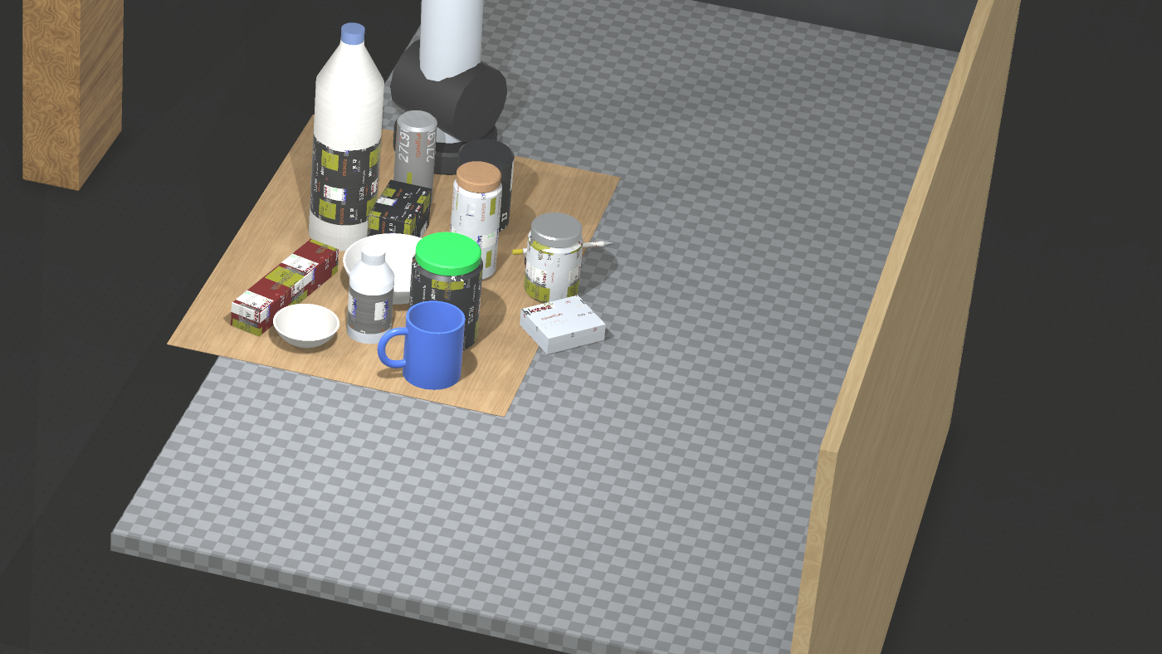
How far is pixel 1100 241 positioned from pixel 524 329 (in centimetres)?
183.4

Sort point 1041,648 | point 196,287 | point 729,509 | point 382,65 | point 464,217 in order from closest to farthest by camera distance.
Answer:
point 729,509, point 464,217, point 1041,648, point 196,287, point 382,65

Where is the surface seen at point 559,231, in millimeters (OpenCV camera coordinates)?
(-27, -122, 4902)

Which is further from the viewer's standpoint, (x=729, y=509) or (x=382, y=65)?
(x=382, y=65)

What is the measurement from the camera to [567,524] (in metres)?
4.557

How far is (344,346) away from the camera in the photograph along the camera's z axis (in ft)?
15.839

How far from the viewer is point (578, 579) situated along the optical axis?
446.9cm

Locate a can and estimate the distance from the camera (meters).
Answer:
(415, 148), 5.040 meters

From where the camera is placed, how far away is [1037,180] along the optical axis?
6.600 m

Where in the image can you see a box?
(284, 286)

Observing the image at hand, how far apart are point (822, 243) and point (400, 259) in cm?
58.0

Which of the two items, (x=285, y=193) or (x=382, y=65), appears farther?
(x=382, y=65)

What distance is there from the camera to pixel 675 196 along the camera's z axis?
17.038ft

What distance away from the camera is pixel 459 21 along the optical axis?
5083 mm

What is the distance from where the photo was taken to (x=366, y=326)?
15.821 ft

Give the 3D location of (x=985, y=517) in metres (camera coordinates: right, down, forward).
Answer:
(0.613, 0.288, 5.768)

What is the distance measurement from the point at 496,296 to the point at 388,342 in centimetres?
18.3

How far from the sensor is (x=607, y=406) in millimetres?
4767

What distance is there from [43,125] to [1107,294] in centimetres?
177.9
